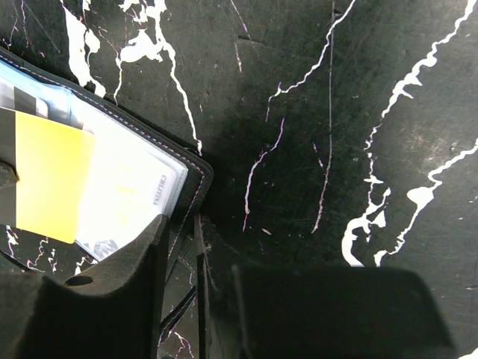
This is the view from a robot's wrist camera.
In order to be centred horizontally, the white credit card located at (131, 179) would have to be shifted to the right.
Horizontally, the gripper falls on this side of the card holder located at (72, 102) in the photo: right
the on-screen vertical direction for getting the card holder located at (72, 102) to the white credit card is down
